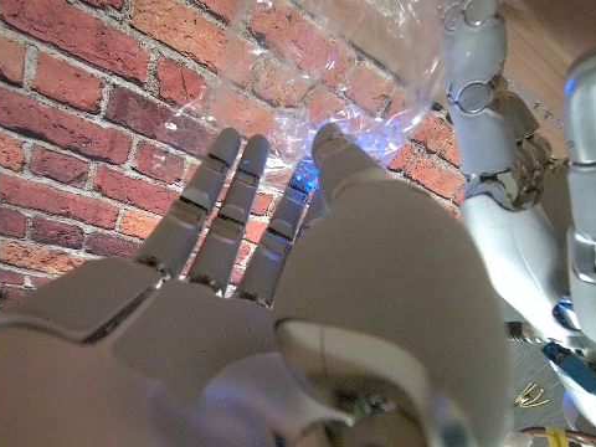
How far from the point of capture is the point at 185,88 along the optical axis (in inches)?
17.37

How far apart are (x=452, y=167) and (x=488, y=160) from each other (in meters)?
0.61

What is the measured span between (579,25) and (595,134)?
0.13m

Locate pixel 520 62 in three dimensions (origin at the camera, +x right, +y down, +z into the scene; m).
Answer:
(0.183, -0.123, 0.253)

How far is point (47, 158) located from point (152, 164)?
0.16 metres

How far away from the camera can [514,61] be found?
25.6 centimetres

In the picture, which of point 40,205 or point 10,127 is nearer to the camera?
point 10,127

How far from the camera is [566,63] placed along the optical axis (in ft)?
0.73

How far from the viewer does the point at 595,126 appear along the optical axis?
0.303 feet

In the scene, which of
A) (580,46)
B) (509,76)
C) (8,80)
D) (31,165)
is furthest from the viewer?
(31,165)

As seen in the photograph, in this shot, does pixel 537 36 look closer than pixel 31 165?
Yes

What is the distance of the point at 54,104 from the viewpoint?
0.40 metres

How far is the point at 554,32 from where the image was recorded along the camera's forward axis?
0.19 meters

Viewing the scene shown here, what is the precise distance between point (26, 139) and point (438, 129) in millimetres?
769

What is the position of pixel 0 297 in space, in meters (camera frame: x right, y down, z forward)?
(-0.654, 0.150, 0.539)

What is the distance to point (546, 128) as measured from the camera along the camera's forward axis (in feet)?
1.25

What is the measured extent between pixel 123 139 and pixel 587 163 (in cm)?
53.8

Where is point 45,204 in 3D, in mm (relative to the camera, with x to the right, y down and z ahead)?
(-465, -33, 465)

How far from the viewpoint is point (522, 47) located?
0.758 ft

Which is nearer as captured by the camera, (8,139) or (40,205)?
(8,139)

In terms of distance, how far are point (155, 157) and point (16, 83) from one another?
0.20m

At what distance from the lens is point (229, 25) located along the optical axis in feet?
1.38

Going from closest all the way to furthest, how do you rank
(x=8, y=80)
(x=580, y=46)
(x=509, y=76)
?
(x=580, y=46) → (x=509, y=76) → (x=8, y=80)
